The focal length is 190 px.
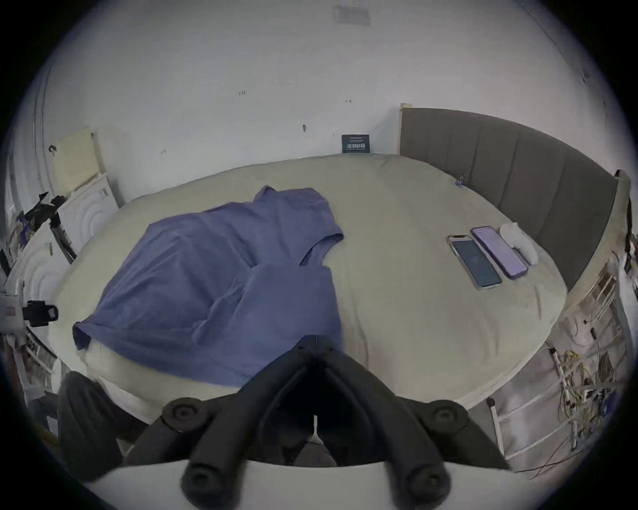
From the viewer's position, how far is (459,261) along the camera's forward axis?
29.1 cm

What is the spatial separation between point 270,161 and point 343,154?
437 mm

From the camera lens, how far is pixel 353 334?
0.223 m

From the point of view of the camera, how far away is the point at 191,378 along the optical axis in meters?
0.163

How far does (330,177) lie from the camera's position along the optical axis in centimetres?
65.4

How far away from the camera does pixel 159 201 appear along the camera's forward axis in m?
0.766

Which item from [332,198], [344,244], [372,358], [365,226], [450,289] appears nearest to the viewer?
[372,358]

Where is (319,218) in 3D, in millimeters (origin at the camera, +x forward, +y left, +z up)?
(404, 0, 79)

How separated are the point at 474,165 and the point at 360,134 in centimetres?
74.4

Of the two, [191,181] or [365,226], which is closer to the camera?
[365,226]

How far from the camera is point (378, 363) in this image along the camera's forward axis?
191mm

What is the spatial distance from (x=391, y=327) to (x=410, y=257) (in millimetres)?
144

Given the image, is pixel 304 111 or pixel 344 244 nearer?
pixel 344 244

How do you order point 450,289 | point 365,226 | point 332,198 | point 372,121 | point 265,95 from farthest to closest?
1. point 372,121
2. point 265,95
3. point 332,198
4. point 365,226
5. point 450,289

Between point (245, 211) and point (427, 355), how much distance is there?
462mm

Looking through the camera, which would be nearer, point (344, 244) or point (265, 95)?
point (344, 244)

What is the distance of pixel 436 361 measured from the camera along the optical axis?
0.584 ft

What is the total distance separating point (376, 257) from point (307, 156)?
95.8cm

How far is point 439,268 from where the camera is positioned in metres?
0.286

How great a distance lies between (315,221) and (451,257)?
0.286 meters

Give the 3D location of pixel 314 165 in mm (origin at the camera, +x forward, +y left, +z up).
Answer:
(827, 21, 422)

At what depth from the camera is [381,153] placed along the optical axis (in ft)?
3.460

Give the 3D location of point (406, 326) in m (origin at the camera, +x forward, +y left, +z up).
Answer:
(0.221, -0.115, -0.094)
